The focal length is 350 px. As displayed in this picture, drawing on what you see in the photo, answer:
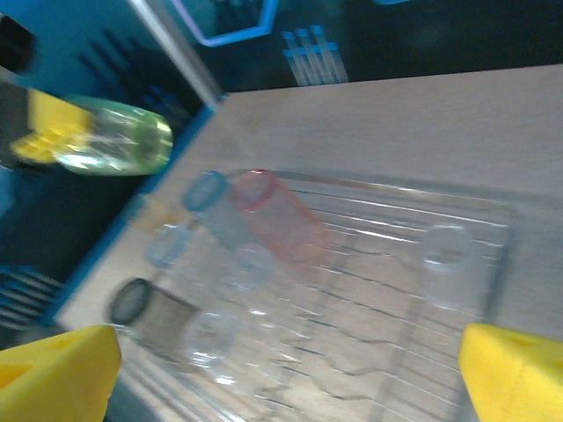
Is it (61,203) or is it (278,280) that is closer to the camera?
(278,280)

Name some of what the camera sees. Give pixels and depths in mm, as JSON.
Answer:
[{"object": "rack", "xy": [508, 230], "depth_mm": 408}]

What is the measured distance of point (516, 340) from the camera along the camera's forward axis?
0.256 feet

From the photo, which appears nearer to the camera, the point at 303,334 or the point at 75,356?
the point at 75,356

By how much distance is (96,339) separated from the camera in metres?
0.083

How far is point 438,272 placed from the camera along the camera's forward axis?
322mm

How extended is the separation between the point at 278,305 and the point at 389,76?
500 millimetres

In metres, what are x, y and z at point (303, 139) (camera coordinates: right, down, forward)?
(0.041, -0.152, 0.696)

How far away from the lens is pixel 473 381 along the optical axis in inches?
3.41

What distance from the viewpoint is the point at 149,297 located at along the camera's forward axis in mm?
385

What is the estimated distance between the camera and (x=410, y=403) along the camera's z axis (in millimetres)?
353

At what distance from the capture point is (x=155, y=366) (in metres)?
0.532

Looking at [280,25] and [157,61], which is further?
[157,61]

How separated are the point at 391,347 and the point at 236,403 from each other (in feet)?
0.687

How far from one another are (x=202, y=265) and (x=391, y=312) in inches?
13.47

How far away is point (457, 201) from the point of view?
18.12 inches

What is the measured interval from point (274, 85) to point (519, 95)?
0.541m

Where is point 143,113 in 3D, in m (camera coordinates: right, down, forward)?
(-0.127, -0.092, 0.314)
